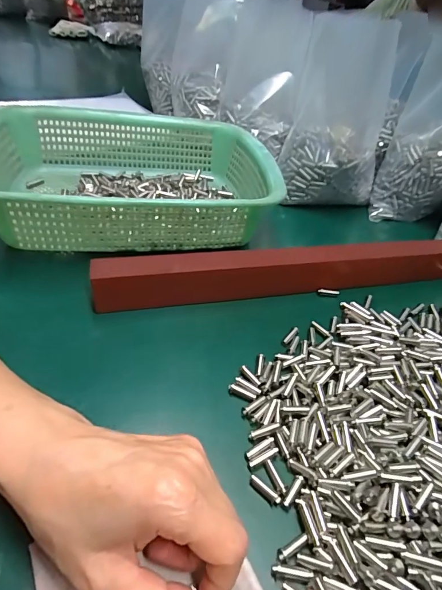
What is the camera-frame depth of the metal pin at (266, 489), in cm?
22.4
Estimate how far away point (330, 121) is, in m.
0.44
